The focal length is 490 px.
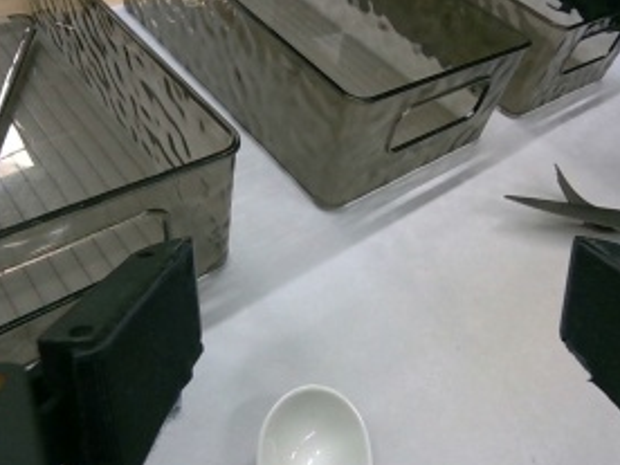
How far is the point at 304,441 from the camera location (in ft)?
0.613

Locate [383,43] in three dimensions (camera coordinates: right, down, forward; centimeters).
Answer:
(5.9, -15.2, 38.7)

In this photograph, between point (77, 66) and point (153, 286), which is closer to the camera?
point (153, 286)

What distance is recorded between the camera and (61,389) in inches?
2.63

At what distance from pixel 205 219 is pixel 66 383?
14.2 cm

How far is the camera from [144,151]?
28.0cm

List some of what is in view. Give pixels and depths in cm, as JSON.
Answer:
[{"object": "white spoon", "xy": [315, 450], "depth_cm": 18.8}]

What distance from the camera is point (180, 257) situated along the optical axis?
92 mm

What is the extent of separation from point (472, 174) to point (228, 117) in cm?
16.5

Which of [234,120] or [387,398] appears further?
[234,120]

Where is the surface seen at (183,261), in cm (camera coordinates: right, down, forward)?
(-2.3, 0.5, 9.2)

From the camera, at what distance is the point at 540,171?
1.091 ft

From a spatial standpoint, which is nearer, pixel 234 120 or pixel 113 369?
pixel 113 369

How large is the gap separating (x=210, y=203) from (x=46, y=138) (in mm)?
139

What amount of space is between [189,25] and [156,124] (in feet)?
0.323

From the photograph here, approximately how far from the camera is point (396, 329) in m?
0.234

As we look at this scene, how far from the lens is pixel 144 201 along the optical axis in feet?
0.570

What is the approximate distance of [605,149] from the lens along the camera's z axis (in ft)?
1.195
